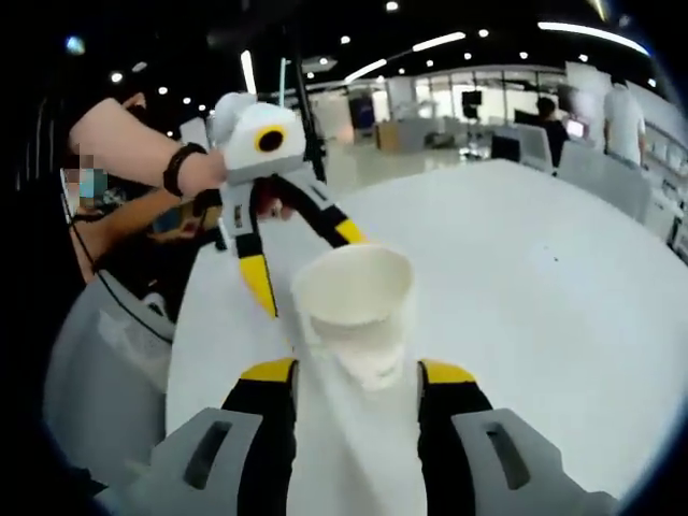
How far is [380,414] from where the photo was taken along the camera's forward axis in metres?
0.16

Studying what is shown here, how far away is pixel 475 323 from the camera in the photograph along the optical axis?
21.6 cm

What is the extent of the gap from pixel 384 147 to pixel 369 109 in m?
1.09

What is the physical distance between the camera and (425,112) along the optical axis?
4.16 metres

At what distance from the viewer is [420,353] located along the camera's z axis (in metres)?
0.20

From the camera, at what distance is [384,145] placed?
15.149 ft

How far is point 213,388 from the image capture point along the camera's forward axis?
0.612ft

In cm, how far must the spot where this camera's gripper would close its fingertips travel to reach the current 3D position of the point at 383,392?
7.7

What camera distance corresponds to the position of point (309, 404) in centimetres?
17.3

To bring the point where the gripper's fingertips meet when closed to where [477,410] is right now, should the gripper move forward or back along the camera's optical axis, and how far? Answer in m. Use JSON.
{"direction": "back", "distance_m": 0.066}

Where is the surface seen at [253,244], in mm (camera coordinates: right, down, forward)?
(-87, -15, 179)

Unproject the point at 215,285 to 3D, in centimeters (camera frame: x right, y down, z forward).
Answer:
(-24.6, 4.1, 34.5)

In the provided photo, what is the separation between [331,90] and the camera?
14.061ft

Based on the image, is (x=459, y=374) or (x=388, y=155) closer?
(x=459, y=374)

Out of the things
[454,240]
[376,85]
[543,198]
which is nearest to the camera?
[454,240]

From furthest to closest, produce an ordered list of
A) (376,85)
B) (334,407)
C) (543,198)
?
(376,85) > (543,198) > (334,407)

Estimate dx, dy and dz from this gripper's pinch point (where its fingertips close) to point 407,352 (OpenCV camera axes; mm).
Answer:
(39, 32, 78)

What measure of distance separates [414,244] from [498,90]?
17.999ft

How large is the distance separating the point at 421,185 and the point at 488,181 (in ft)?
0.72

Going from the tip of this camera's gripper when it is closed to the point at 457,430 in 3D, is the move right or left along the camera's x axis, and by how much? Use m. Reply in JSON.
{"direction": "right", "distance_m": 0.022}

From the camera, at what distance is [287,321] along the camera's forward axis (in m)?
0.26

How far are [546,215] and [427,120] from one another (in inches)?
195.67

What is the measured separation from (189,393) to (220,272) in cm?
24.6

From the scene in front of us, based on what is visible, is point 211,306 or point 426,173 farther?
point 426,173

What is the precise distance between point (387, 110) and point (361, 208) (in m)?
5.31

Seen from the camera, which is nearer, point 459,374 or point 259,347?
point 459,374

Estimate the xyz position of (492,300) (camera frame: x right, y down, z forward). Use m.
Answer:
(0.163, 0.046, 0.235)
